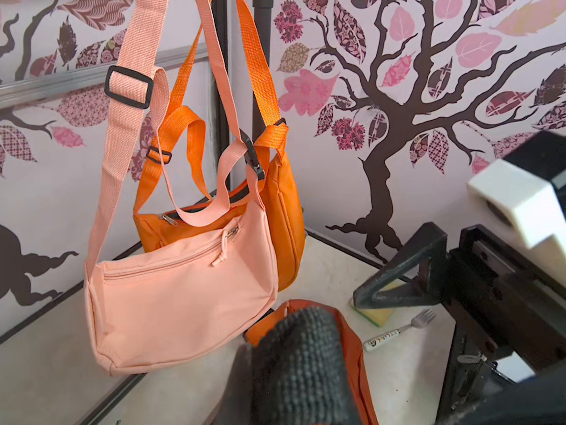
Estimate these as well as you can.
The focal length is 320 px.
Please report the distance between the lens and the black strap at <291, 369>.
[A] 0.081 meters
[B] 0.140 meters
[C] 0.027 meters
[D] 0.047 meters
A
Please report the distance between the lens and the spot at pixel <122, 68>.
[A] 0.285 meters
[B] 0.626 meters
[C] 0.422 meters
A
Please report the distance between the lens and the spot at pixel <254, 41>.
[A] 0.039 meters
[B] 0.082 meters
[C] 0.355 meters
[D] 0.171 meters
C
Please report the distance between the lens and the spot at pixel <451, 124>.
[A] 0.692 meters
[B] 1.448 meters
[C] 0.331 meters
A
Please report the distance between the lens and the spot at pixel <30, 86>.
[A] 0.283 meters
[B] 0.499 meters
B
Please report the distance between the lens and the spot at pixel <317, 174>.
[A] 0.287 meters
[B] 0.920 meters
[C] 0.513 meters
B
